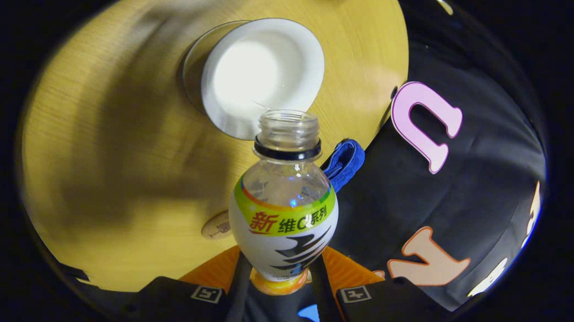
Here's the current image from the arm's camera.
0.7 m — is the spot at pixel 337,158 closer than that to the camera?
Yes.
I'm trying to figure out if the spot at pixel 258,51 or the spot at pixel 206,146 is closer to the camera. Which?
spot at pixel 258,51
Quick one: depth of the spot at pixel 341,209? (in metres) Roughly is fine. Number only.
0.60
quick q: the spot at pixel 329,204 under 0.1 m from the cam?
Yes.
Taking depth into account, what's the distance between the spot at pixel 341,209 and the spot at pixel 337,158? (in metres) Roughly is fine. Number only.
0.29
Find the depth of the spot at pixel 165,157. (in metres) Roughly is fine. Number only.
0.15
